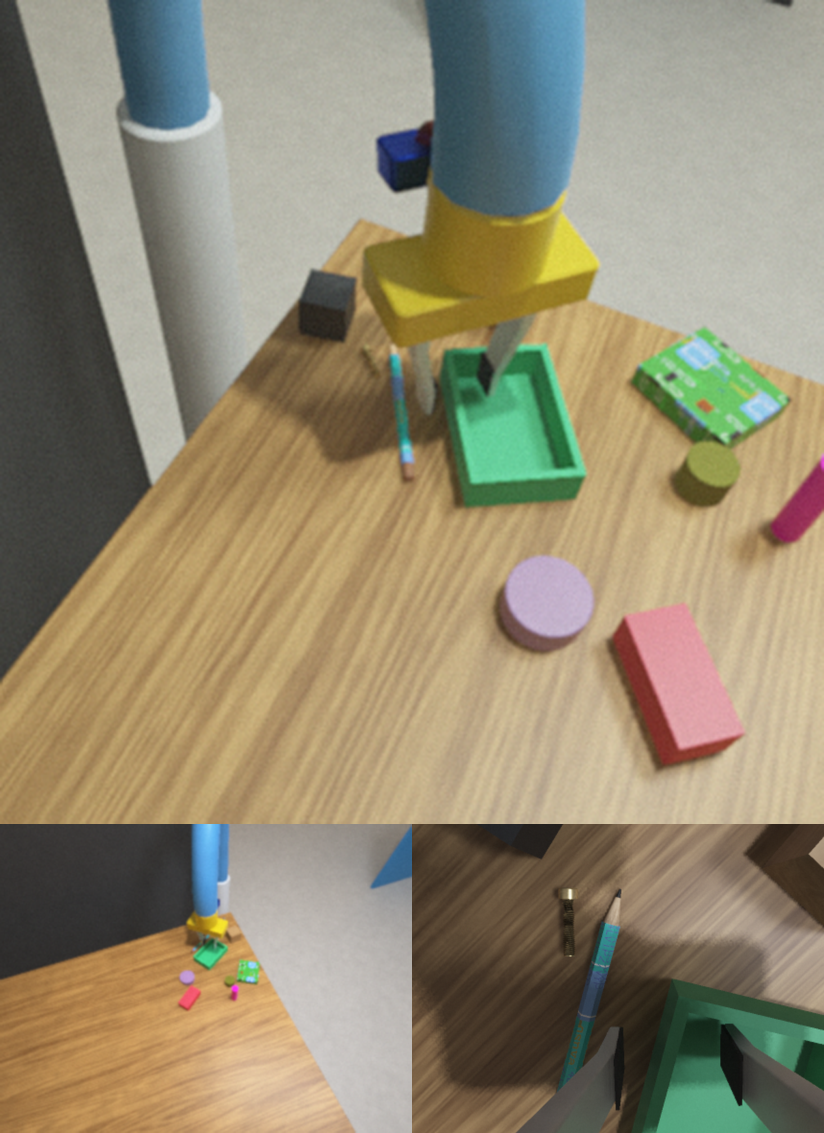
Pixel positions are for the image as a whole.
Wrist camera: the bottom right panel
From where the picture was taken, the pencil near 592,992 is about 15 centimeters away.
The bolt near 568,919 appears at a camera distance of 14 centimeters.
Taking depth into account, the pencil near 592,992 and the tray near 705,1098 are 7 centimeters apart.
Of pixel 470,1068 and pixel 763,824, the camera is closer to pixel 763,824.
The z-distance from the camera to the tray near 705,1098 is 16 centimeters.
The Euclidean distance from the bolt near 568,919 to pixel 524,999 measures 4 centimeters.
